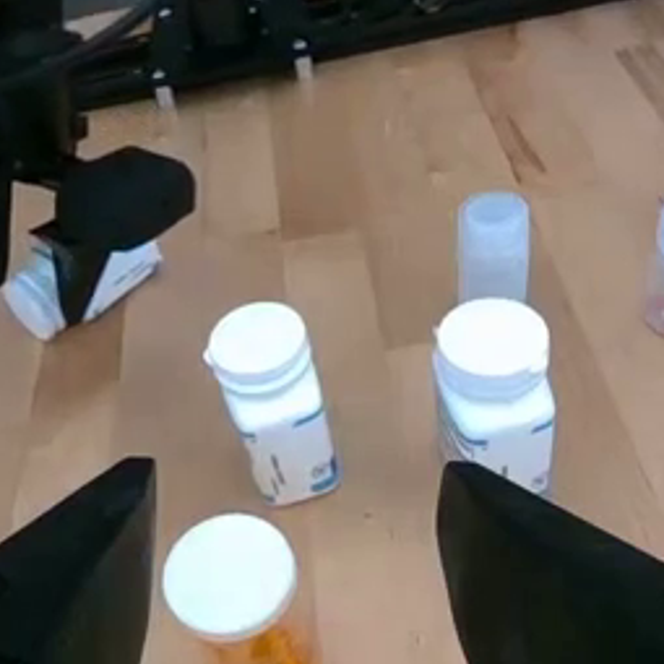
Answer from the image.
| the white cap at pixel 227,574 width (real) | 0.046 m. |
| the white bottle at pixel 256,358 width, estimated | 0.036 m. |
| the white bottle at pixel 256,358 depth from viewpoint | 0.327 m. |
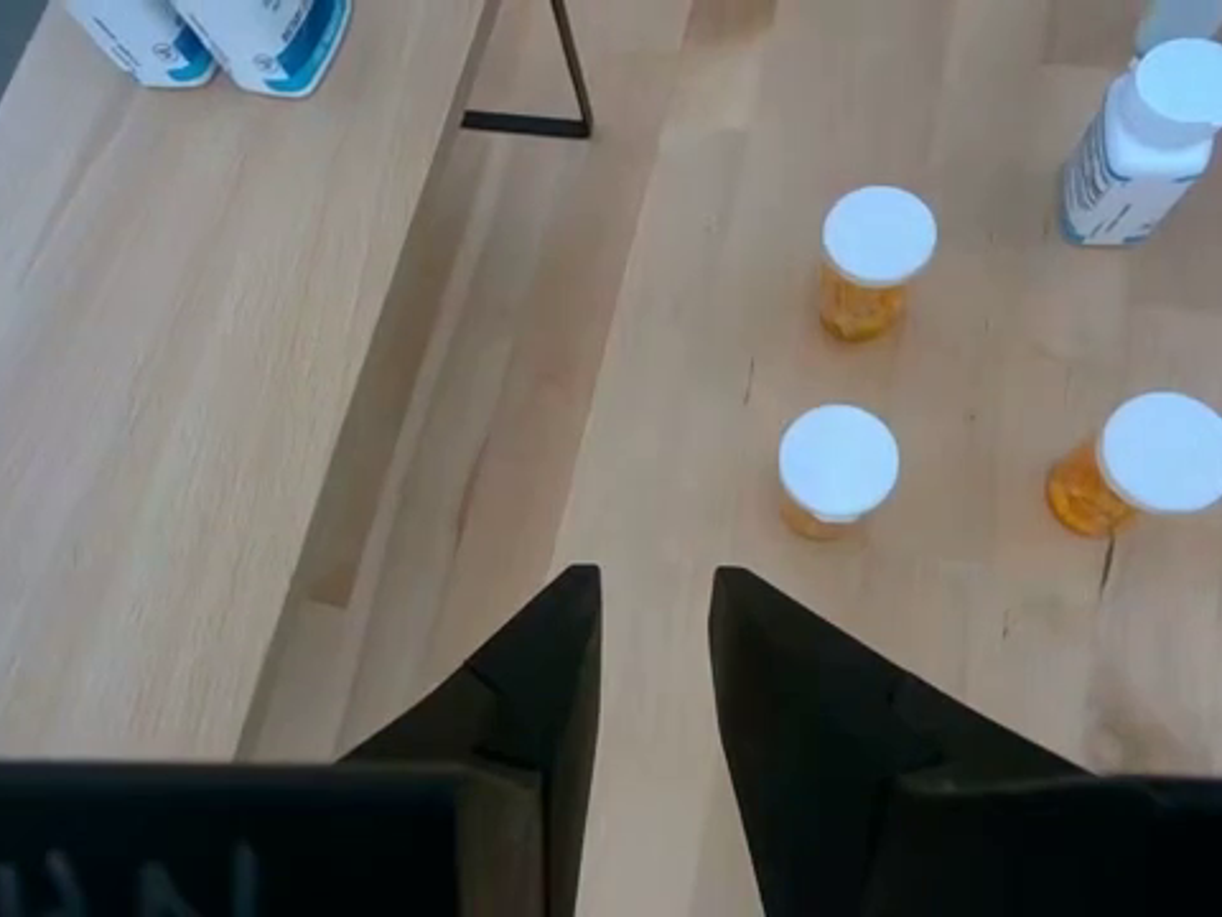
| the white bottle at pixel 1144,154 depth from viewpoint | 0.336 m. |
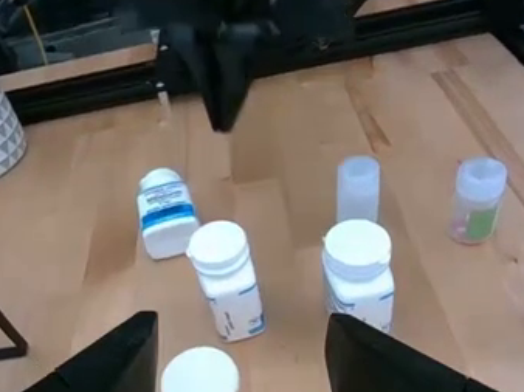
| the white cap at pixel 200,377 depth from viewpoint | 0.288 m. |
